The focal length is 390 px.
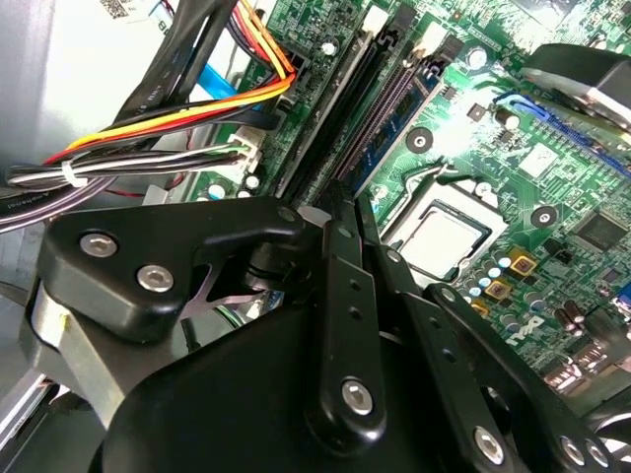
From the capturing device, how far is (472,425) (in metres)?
0.069

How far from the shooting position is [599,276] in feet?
0.674

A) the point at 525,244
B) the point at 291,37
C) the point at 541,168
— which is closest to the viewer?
the point at 291,37

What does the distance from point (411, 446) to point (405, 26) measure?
0.422 feet

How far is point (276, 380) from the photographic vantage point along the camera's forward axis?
0.071m

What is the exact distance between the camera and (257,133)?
0.165 m

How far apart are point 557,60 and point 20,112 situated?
235 mm

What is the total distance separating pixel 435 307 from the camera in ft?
0.345

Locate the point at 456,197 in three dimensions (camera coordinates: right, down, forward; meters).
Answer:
(0.067, -0.017, 0.182)

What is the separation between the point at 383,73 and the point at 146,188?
133 mm

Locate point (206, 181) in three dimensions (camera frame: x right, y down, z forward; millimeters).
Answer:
(-52, -25, 190)

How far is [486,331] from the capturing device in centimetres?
11.3

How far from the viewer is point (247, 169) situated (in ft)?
0.541

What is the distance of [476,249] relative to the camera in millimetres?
195

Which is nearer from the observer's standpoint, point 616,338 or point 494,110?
point 494,110

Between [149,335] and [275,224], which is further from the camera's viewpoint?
[275,224]

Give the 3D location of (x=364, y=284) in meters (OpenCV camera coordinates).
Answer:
(0.013, 0.013, 0.100)

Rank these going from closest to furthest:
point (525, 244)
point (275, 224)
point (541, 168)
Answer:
1. point (275, 224)
2. point (541, 168)
3. point (525, 244)

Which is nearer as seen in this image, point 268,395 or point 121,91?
point 268,395

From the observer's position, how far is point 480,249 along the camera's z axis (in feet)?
0.637

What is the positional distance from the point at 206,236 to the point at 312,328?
3.3 centimetres

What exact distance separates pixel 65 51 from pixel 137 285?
0.166 m

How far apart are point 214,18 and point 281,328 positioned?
0.277ft
